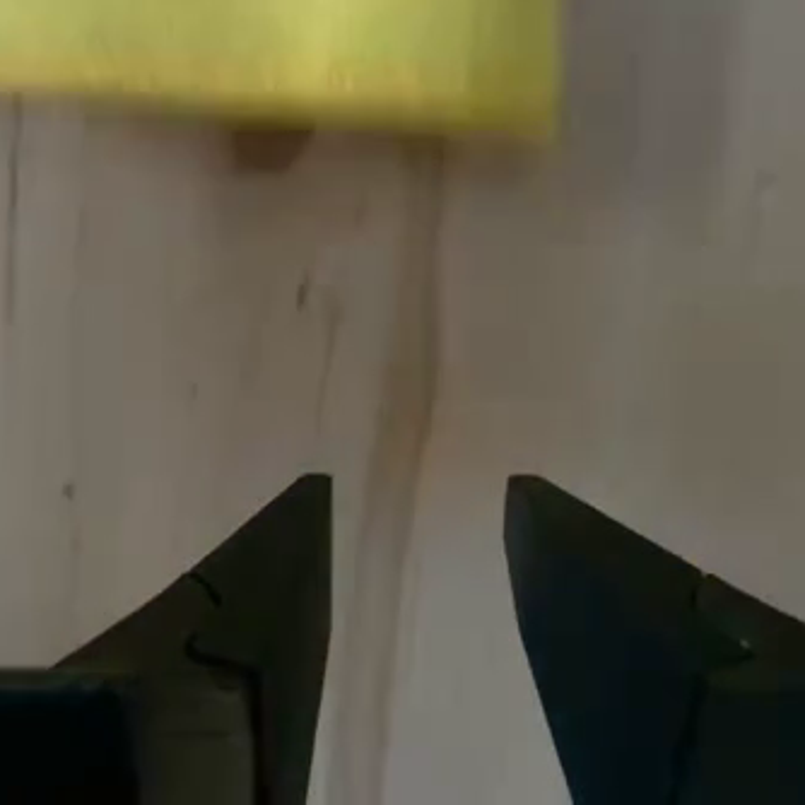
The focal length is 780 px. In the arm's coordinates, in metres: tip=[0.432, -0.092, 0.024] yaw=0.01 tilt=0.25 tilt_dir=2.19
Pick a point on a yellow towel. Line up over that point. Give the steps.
Yellow towel: at (389, 32)
Going straight down, the gripper lands at: (444, 454)
Error right in the image ≈ -0.010 m
Error up in the image ≈ 0.075 m
Image right, in the arm's axes = (cos(yaw), sin(yaw)) = (cos(0.01), sin(0.01)) = (1.000, 0.010)
Image up, in the arm's axes = (-sin(yaw), cos(yaw)) = (-0.010, 1.000)
Move = error right * image right + error up * image up = -0.010 * (1.000, 0.010) + 0.075 * (-0.010, 1.000) = (-0.011, 0.075) m
Target = tip + move = (0.432, -0.092) + (-0.011, 0.075) = (0.421, -0.017) m
Distance to move = sqrt((-0.011)^2 + 0.075^2) = 0.076 m
Lined up before moving (within 0.02 m)? 0.076 >= 0.02, so no
